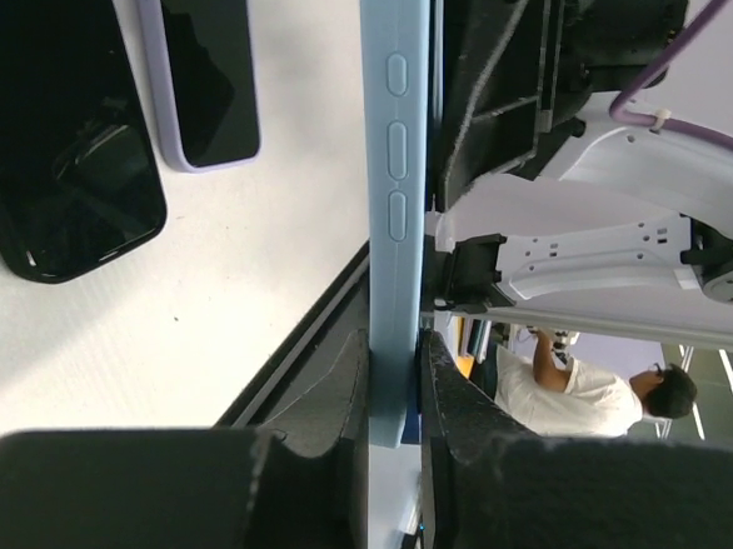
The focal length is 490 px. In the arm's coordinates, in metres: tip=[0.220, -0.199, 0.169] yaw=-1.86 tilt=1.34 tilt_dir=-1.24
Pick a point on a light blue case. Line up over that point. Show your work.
Light blue case: pixel (395, 1)
Going straight down, the gripper lands at: (20, 298)
Error right in the image ≈ -0.039 m (measured in the arm's xy plane; from this camera angle, the point appears right of the landing spot)
Error up in the image ≈ 0.082 m
Image right, in the arm's axes = (cos(yaw), sin(yaw)) = (cos(-1.86), sin(-1.86)) = (-0.285, -0.958)
Image up, in the arm's axes = (-sin(yaw), cos(yaw)) = (0.958, -0.285)
Move = error right · image right + error up · image up = -0.039 · (-0.285, -0.958) + 0.082 · (0.958, -0.285) = (0.090, 0.014) m
Target = tip + move = (0.220, -0.199) + (0.090, 0.014) = (0.310, -0.185) m
Length of the move = √(0.090² + 0.014²) = 0.091 m
Already lined up (within 0.02 m)? 0.091 ≥ 0.02, so no
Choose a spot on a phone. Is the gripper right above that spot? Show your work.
Phone: pixel (195, 29)
Going straight down, the gripper lands at: (20, 298)
Error right in the image ≈ 0.102 m
Error up in the image ≈ 0.114 m
Image right, in the arm's axes = (cos(yaw), sin(yaw)) = (cos(-1.86), sin(-1.86)) = (-0.285, -0.958)
Image up, in the arm's axes = (-sin(yaw), cos(yaw)) = (0.958, -0.285)
Move = error right · image right + error up · image up = 0.102 · (-0.285, -0.958) + 0.114 · (0.958, -0.285) = (0.080, -0.130) m
Target = tip + move = (0.220, -0.199) + (0.080, -0.130) = (0.300, -0.329) m
Length of the move = √(0.080² + (-0.130)²) = 0.153 m
Lined up (within 0.02 m)? 0.153 ≥ 0.02, so no
